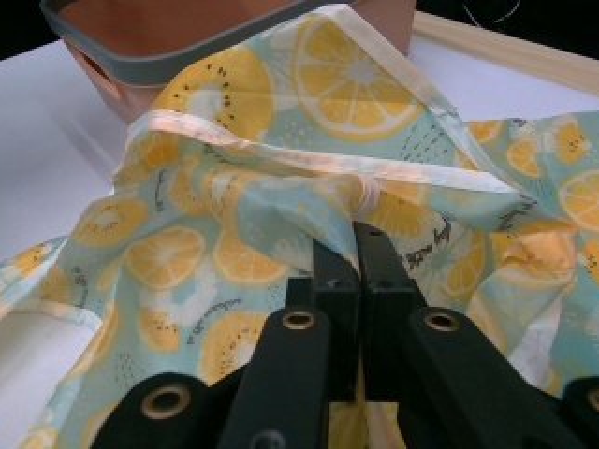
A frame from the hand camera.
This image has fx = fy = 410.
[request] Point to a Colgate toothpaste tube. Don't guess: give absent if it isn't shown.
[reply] absent
